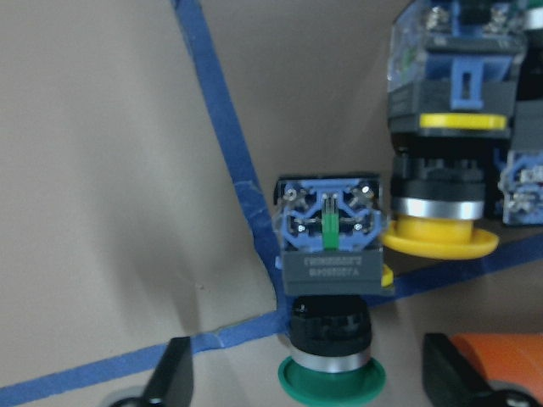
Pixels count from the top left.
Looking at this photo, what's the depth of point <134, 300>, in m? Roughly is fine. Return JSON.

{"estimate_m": 0.16}

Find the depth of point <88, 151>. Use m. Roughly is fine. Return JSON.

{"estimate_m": 0.16}

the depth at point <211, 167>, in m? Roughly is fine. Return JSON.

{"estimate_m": 0.15}

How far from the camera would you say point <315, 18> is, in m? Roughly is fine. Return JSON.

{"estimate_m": 0.14}

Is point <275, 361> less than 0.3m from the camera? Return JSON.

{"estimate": true}

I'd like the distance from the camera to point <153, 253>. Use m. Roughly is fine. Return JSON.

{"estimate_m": 0.16}

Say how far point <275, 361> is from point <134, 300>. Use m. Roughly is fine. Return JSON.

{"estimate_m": 0.06}

